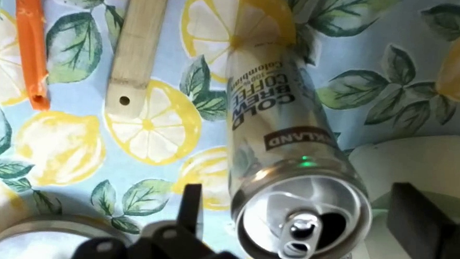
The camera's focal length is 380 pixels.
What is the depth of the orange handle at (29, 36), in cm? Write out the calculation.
True size ≈ 1.7 cm
Edge pixels: (17, 37), (43, 35)
Size in the image = √((43 - 17)² + (37 - 35)²) = 26 px
Depth = focal length · true size / size in the image = 380 · 1.7 / 26 = 24.8 cm
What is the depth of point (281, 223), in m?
0.150
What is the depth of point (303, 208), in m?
0.145
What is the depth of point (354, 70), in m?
0.275
